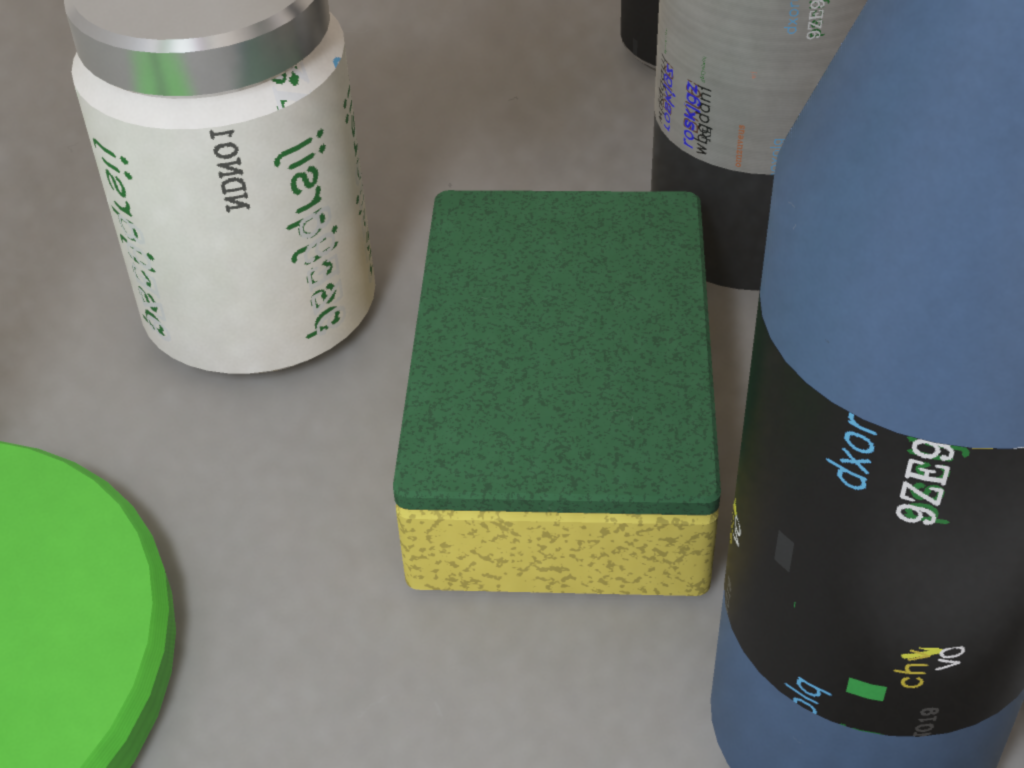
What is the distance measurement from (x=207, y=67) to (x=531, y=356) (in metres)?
0.097

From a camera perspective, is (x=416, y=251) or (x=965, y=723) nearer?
(x=965, y=723)

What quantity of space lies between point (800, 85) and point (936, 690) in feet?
0.549

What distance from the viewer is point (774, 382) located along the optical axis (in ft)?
0.721

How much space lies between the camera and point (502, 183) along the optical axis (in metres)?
0.439

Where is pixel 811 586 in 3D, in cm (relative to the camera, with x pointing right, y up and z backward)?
(4.9, -3.3, -23.5)

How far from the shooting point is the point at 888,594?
0.743 feet

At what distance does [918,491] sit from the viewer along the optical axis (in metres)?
0.209

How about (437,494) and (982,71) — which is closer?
(982,71)

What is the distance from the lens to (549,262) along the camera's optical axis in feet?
1.169

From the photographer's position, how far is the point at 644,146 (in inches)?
17.73

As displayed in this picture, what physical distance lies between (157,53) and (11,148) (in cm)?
17.3

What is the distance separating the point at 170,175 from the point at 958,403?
201 millimetres

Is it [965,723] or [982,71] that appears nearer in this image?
[982,71]

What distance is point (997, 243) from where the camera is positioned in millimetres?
180

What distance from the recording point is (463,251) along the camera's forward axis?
36.0cm

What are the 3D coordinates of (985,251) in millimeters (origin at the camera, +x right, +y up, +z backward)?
(60, 17, -181)

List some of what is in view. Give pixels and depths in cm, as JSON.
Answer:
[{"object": "sponge", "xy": [561, 398], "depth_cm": 32.2}]
